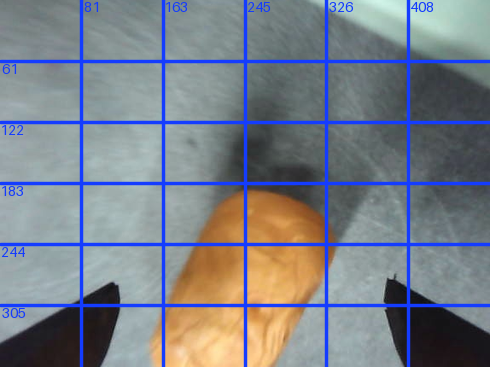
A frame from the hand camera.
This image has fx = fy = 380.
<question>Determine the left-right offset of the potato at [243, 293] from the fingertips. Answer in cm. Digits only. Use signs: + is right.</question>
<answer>-0.4</answer>
